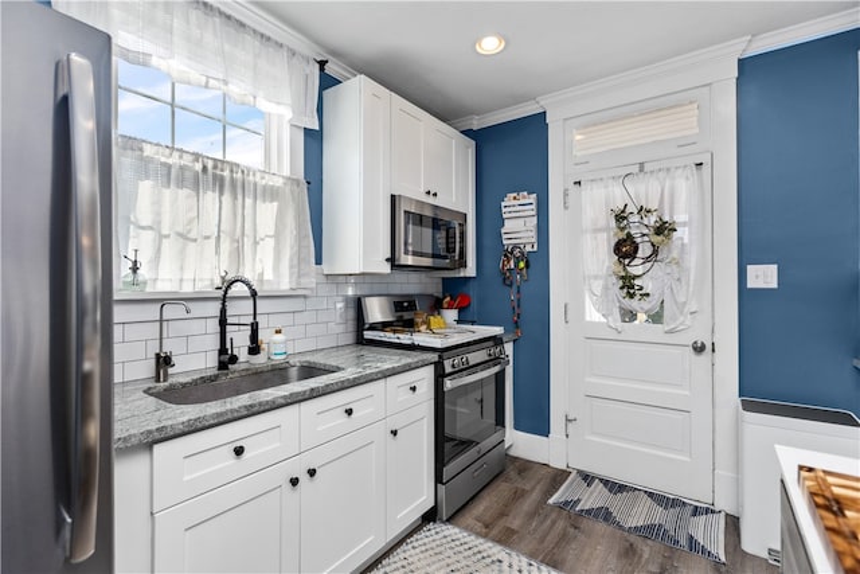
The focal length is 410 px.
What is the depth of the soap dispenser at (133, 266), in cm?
164.8
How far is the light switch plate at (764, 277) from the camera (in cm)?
224.4
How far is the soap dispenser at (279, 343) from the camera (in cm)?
204.2
